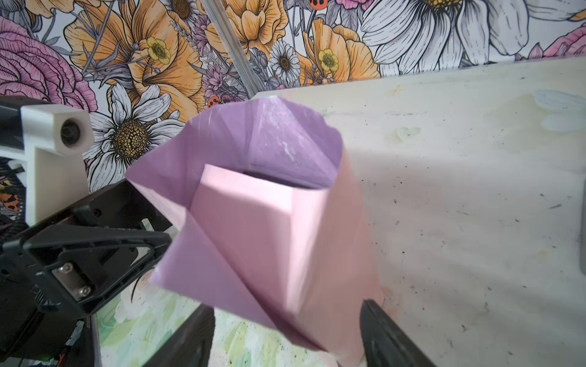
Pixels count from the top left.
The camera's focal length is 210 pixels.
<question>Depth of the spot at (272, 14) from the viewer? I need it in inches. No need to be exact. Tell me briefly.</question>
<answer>From the lens, the spot at (272, 14) is about 23 inches away.</answer>
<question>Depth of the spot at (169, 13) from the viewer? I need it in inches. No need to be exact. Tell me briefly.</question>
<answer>From the lens, the spot at (169, 13) is about 24 inches away.</answer>
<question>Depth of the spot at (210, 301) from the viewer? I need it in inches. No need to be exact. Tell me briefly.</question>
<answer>From the lens, the spot at (210, 301) is about 3 inches away.</answer>
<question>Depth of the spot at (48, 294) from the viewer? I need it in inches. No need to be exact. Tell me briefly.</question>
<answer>From the lens, the spot at (48, 294) is about 5 inches away.</answer>
